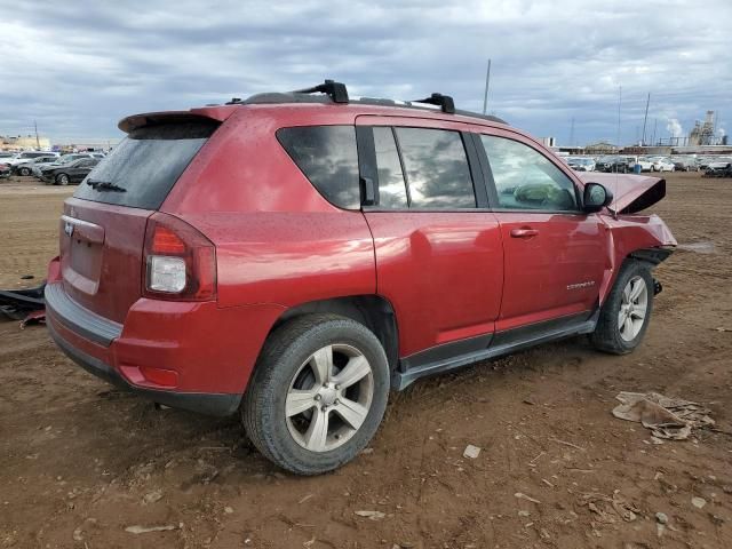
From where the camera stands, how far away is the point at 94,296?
2924 mm

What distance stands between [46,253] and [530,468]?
8775 mm

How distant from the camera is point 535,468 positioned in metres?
3.12

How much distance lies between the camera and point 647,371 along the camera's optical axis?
4574mm

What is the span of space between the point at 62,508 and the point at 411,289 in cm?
198

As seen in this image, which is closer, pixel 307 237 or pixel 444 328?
pixel 307 237

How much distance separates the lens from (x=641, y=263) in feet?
16.1

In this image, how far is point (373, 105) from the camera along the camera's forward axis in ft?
10.9

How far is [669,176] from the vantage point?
52.7 metres

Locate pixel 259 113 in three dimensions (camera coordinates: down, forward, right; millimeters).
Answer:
(-782, 2887, -520)

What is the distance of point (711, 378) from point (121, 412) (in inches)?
164

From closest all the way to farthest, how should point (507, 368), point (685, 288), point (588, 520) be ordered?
1. point (588, 520)
2. point (507, 368)
3. point (685, 288)

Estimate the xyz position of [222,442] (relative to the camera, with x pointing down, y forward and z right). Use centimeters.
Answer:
(95, 337, -81)

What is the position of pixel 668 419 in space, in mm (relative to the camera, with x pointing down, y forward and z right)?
(892, 3658, 1865)

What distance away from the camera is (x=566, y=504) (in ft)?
9.16

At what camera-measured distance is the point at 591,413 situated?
149 inches

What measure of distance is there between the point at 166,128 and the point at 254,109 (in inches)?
20.6

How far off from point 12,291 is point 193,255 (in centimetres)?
457

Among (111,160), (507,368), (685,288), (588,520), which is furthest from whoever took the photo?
(685,288)

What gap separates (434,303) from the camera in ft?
10.9

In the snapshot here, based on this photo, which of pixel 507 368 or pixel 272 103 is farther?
pixel 507 368

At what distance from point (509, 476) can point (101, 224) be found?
7.86ft

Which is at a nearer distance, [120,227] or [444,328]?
[120,227]
